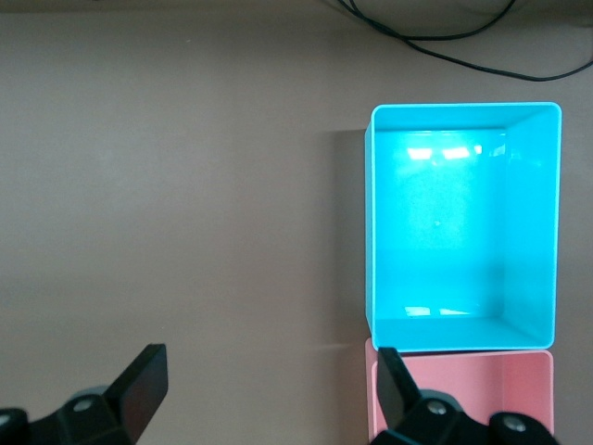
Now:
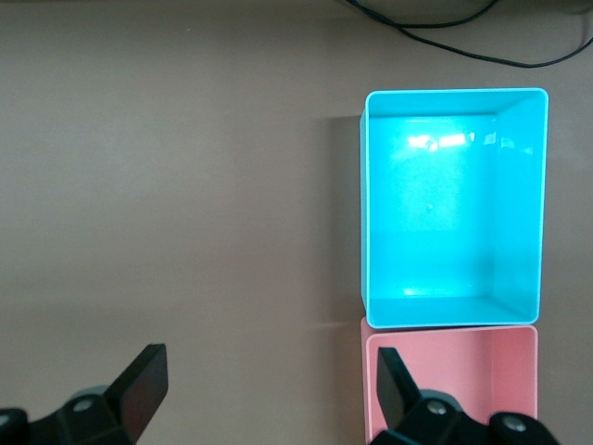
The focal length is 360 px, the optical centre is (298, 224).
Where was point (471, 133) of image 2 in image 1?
[476, 146]
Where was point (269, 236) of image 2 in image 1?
[269, 254]
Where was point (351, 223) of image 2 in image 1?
[355, 241]
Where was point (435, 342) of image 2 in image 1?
[442, 365]
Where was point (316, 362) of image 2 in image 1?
[318, 385]
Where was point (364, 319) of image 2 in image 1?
[369, 341]
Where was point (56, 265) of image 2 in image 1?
[48, 282]
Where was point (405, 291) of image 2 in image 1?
[411, 312]
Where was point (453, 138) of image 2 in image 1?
[458, 151]
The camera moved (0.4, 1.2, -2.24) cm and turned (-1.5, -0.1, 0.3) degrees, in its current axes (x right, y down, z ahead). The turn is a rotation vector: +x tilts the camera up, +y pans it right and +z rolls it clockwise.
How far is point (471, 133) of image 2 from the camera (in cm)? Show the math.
Same point in image 1: (476, 146)
Lens distortion: small
With the camera's turn undone = (476, 146) rotated by (1.5, 0.1, -0.3) degrees = (477, 135)
Parallax in x = 477 − 471 = 6 px, too small to triangulate
Depth ≈ 57.1 cm
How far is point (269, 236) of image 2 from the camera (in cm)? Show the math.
Same point in image 1: (269, 254)
Lens distortion: small
With the camera's turn undone = (269, 254) rotated by (1.5, 0.1, -0.3) degrees = (270, 245)
Parallax in y = 245 − 236 = 9 px, too small to triangulate
Depth ≈ 58.9 cm
